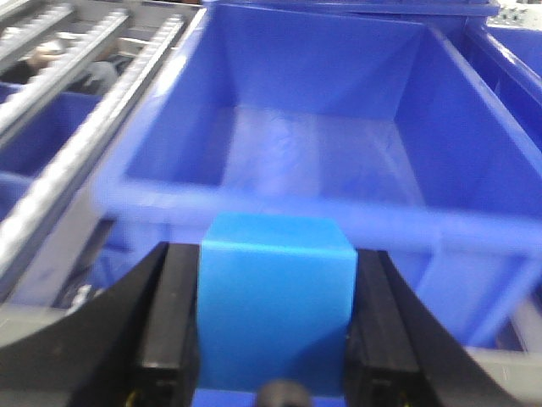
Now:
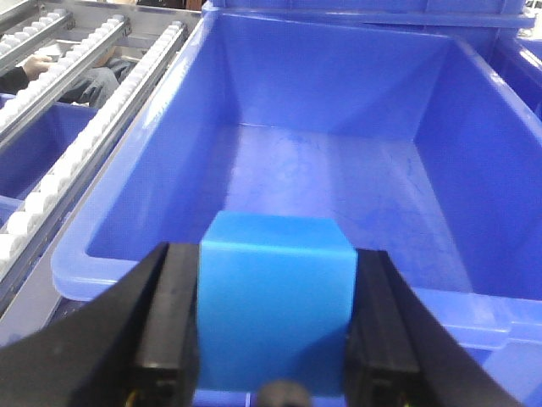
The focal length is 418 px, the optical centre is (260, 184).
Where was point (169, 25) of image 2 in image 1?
[169, 18]
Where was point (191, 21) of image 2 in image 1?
[190, 14]
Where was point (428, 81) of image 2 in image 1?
[405, 65]
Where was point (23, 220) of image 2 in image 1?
[46, 186]
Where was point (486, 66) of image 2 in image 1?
[453, 49]
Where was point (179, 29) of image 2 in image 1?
[180, 21]
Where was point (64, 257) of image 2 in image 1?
[103, 184]
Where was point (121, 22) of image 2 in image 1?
[125, 15]
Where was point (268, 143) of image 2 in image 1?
[262, 122]
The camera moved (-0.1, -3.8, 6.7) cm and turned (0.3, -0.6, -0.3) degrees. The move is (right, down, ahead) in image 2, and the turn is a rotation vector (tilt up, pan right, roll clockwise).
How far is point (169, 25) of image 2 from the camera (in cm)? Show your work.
In image 1: (169, 18)
Lens distortion: small
Corrected for the turn = (169, 18) rotated by (-0.3, 0.6, 0.3) degrees = (175, 20)
Parallax in x = 175 - 169 = 6 px, too small to triangulate
Depth ~ 107.8 cm
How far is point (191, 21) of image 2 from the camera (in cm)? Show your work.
In image 1: (190, 14)
Lens distortion: small
Corrected for the turn = (190, 14) rotated by (-0.3, 0.6, 0.3) degrees = (196, 16)
Parallax in x = 196 - 191 = 5 px, too small to triangulate
Depth ~ 108.1 cm
